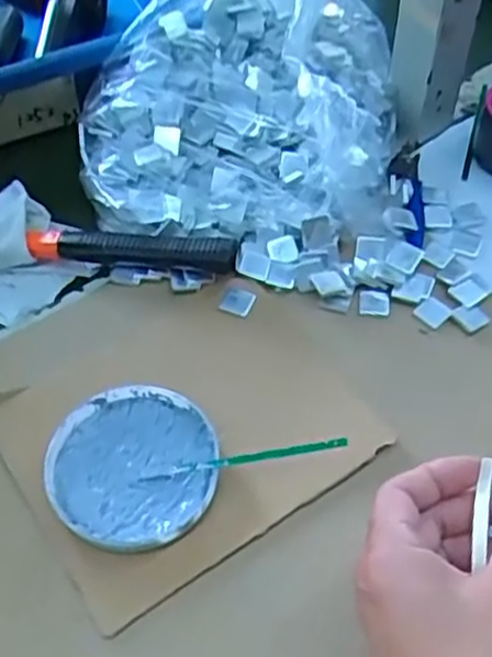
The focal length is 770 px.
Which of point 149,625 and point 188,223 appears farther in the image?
point 188,223

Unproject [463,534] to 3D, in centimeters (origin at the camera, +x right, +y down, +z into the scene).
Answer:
(10.5, 9.9, 36.6)

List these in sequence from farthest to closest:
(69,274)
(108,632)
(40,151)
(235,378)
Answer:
(40,151) > (69,274) > (235,378) > (108,632)

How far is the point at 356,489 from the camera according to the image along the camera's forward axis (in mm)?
455

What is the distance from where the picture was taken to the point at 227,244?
1.749 feet

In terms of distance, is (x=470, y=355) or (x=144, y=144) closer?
(x=470, y=355)

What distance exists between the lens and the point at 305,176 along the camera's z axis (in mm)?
560

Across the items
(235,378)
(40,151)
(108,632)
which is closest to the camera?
(108,632)

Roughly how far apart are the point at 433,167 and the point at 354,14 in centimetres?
14.3

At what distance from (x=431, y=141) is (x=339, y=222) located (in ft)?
0.435

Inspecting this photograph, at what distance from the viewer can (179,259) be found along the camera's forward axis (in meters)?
0.537

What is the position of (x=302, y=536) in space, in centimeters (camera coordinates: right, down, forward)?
(3.2, 11.9, 43.5)

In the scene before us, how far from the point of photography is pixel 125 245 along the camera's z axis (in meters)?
0.551

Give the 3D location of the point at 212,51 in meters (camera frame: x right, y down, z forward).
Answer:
(-0.027, -0.220, 0.626)

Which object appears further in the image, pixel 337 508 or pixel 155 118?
pixel 155 118

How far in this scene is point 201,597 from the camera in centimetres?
41.5

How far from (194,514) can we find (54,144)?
1.245ft

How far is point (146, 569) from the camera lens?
42.6 centimetres

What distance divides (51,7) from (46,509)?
0.475 m

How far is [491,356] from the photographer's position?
1.700 ft

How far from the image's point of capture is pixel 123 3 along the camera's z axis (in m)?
0.798

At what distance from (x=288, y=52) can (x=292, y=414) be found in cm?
29.3

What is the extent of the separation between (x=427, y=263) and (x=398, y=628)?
0.317 meters
